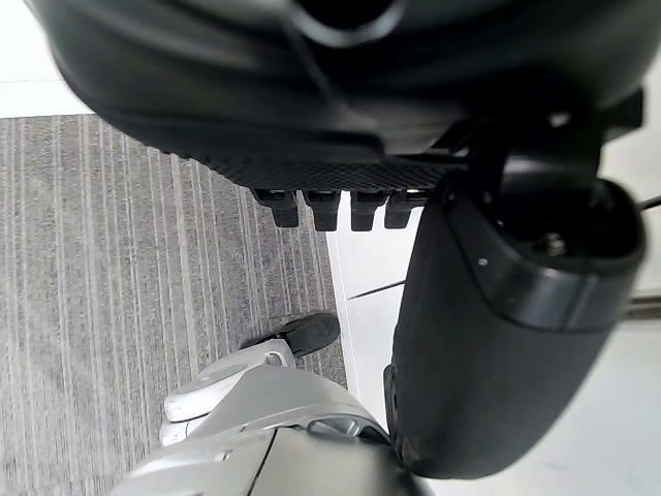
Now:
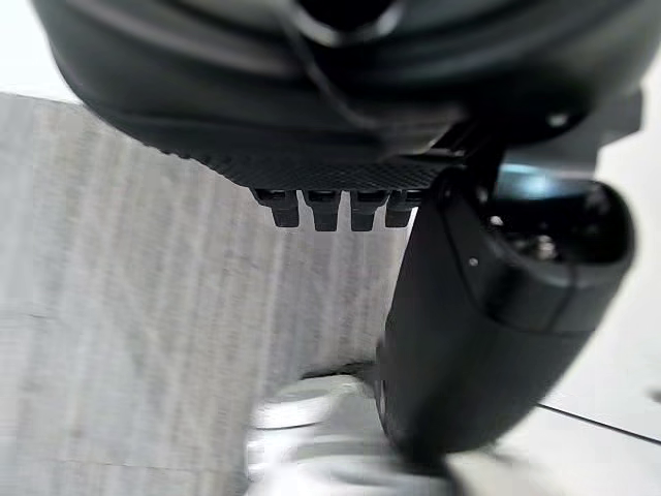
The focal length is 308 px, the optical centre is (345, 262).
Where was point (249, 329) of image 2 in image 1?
[168, 313]
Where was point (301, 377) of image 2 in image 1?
[239, 347]
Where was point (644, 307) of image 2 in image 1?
hidden
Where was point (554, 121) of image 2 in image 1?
on the gripper
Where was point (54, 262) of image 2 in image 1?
out of view
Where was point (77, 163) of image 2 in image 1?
out of view
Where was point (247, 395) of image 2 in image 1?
[183, 379]
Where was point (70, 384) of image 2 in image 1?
out of view
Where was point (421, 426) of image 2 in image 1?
on the gripper
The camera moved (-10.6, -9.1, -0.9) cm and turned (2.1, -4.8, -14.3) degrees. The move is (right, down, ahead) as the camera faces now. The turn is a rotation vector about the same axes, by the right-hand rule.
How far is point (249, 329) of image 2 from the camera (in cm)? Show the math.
Match in image 1: (168, 313)
Lens distortion: small
Without the rotation = (168, 313) rotated by (-2.1, 4.8, 14.3) degrees = (192, 282)
Parallax in x = 192 - 249 = -57 px
Pixels from centre = 192 - 345 = -153 px
Depth = (focal length * move right - pixels from centre * move ahead) / parallax = (308 * (-10.6) - (-153) * (-0.9)) / (-57) = (-3264.8 - 137.7) / (-57) = -3402.5 / (-57) = 59.7 cm
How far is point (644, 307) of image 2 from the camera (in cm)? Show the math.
Match in image 1: hidden, so can't triangulate
Estimated depth ~ 19.8 cm
